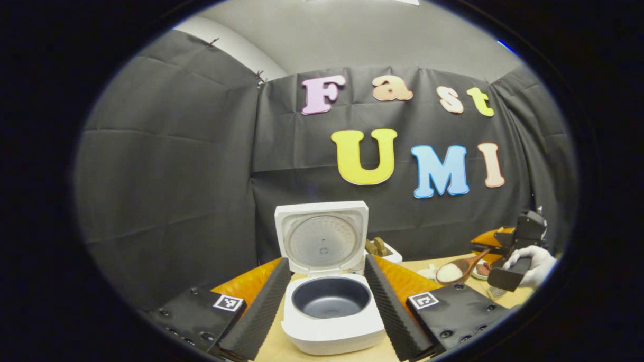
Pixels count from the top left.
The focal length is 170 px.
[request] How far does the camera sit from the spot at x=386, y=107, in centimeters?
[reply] 86 centimetres.
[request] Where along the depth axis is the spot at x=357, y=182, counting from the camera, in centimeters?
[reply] 89 centimetres.
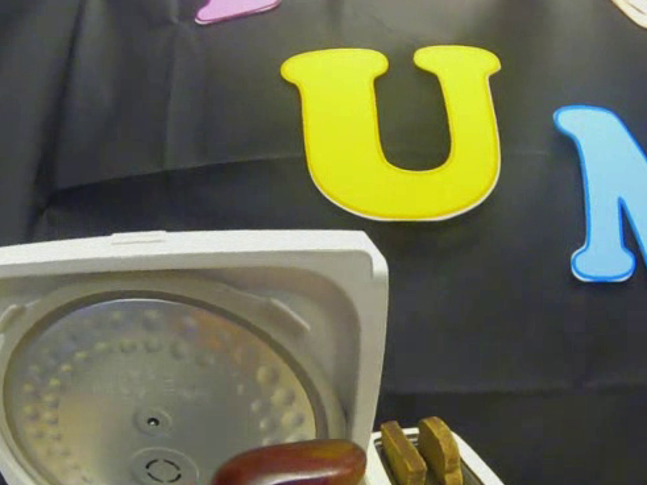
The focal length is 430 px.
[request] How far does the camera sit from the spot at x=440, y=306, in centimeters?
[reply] 58 centimetres.
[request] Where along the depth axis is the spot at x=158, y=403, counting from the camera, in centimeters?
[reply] 19 centimetres.
